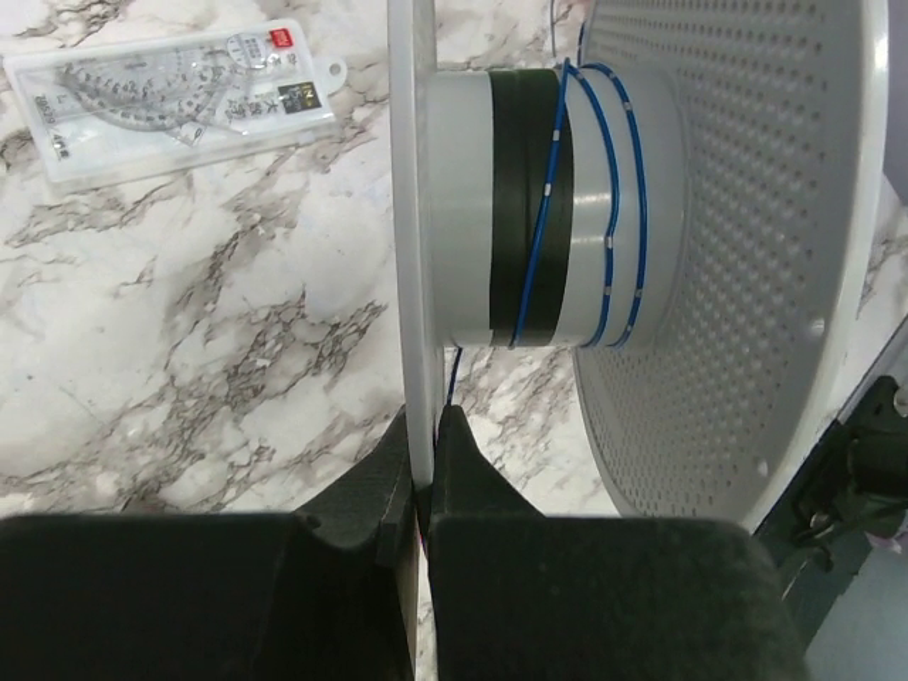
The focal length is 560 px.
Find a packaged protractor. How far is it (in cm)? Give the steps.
Position in the image: (121, 112)
Edge pixels: (29, 124), (341, 83)
Size in the image = sqrt((341 - 29)^2 + (124 - 83)^2) = 315 px
Actual size: about 18.7 cm
Distance from the camera = focal length * actual size / size in the image = 560 * 18.7 / 315 = 33.2 cm
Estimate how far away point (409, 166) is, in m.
0.093
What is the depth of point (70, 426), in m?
0.318
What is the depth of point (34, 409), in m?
0.312
